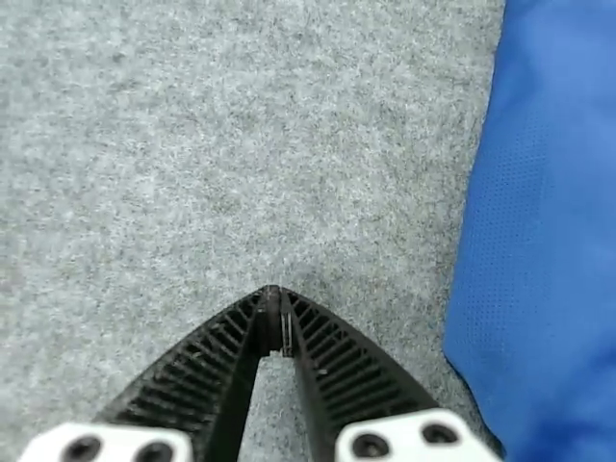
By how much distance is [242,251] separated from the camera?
5.97 inches

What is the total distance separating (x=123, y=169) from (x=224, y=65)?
0.181ft

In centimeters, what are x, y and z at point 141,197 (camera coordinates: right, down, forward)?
(-5.5, -1.0, 15.6)

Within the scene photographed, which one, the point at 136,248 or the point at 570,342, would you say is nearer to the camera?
the point at 570,342

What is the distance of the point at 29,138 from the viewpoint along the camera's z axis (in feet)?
0.527

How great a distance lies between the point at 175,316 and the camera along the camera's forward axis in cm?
14.5

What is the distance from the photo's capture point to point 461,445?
68mm

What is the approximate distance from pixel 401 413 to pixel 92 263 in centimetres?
11.4

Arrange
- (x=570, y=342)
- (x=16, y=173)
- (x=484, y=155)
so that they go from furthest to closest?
1. (x=16, y=173)
2. (x=484, y=155)
3. (x=570, y=342)

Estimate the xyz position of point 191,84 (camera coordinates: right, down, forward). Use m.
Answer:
(-0.040, -0.054, 0.168)

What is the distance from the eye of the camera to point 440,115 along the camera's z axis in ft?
0.544

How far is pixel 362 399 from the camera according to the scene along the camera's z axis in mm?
82

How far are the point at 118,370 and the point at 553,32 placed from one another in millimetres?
167

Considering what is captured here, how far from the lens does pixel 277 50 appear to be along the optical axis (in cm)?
17.2

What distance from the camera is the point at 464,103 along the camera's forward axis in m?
0.167

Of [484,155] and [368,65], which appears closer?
[484,155]

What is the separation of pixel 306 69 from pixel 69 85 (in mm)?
90

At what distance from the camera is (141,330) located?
0.144 m

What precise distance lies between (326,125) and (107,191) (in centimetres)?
8.3

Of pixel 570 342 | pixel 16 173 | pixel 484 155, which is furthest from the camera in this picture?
pixel 16 173

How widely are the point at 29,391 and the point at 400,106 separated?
161 mm

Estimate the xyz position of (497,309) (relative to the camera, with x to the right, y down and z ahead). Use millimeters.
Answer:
(52, 22, 116)
